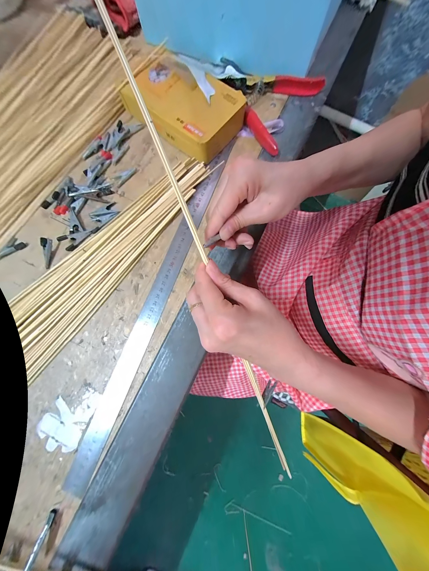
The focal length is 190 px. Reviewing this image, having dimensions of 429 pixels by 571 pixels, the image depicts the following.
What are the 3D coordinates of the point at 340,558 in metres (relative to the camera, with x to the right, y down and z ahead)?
(0.526, 1.138, 0.773)

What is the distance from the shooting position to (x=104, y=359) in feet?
0.813

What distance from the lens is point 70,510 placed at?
8.45 inches

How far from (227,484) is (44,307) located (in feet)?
3.278

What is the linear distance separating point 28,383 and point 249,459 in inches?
36.40

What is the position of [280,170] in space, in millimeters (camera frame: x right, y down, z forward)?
(62, -107, 173)

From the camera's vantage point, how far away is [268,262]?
1.160ft

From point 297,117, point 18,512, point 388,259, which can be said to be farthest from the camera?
point 297,117

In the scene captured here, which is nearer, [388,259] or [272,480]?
[388,259]

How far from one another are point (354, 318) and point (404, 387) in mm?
87

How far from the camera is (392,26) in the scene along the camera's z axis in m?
0.543

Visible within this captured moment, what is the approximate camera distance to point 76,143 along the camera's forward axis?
305 mm

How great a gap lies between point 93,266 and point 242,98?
0.325 meters

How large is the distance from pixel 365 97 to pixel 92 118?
37.91 inches

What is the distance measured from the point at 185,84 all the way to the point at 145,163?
126 millimetres

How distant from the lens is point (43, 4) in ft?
1.199

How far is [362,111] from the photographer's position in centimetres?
72.9

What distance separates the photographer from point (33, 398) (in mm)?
240

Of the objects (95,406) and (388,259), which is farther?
(95,406)

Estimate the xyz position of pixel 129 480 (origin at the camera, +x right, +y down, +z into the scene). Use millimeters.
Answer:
(-98, 226, 215)

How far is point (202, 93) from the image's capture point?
273 mm

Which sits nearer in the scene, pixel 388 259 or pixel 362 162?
pixel 388 259

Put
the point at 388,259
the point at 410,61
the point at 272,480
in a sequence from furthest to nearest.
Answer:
1. the point at 272,480
2. the point at 410,61
3. the point at 388,259
